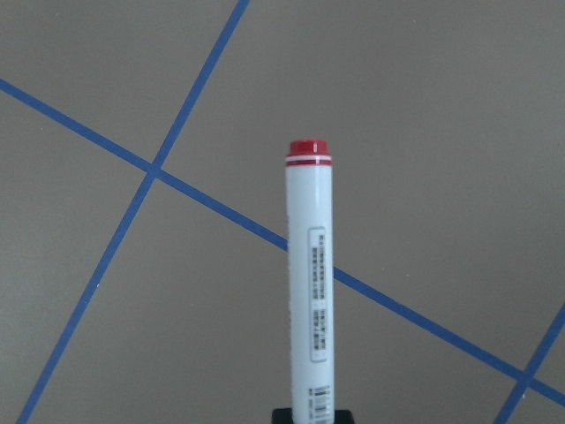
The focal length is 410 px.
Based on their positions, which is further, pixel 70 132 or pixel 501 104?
pixel 70 132

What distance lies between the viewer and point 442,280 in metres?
0.383

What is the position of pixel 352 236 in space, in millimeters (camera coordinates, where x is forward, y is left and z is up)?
(391, -67, -21)

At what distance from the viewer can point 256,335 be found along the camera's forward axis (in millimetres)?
399

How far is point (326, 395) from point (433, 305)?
0.938 ft

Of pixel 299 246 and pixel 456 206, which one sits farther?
pixel 456 206

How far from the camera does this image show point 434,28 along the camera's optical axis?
0.384 metres

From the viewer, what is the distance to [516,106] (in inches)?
14.83

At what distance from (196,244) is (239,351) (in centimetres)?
11.3

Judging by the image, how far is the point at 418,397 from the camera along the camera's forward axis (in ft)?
1.260

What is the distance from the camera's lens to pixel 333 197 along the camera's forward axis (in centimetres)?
39.2

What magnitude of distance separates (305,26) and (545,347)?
37.4cm

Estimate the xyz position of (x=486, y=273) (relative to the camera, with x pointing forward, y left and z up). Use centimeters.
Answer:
(37.9, -18.9, -5.5)

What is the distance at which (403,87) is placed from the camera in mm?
386

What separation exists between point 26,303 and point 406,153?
16.19 inches

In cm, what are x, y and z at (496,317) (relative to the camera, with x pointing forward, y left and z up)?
(37.8, -19.8, -9.6)

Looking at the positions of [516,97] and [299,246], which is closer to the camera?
[299,246]

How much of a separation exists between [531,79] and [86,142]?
434 millimetres

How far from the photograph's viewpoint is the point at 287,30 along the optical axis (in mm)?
397

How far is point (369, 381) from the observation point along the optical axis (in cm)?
38.8

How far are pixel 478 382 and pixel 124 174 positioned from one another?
0.395 metres

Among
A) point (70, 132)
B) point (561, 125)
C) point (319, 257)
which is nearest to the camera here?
point (319, 257)

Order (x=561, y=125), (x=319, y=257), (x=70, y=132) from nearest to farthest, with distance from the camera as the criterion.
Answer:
(x=319, y=257) → (x=561, y=125) → (x=70, y=132)
